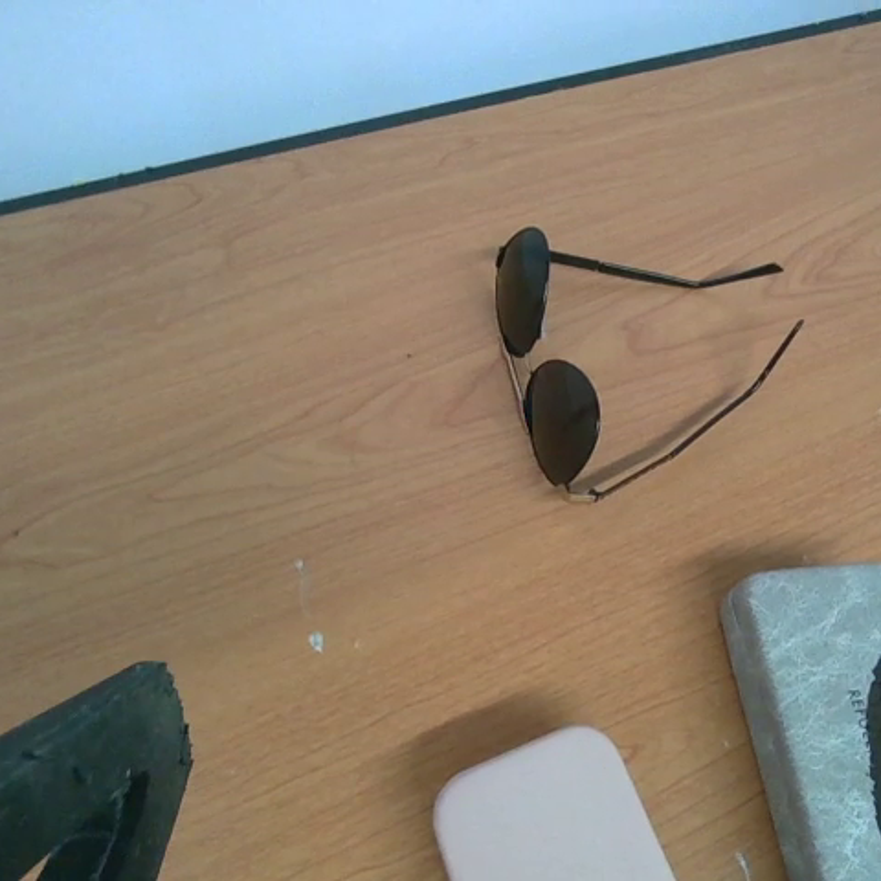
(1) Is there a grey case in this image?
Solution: Yes.
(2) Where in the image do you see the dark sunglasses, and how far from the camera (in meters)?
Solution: [549, 373], 0.327m
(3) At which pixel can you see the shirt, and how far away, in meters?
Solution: I don't see the shirt anywhere in the frame.
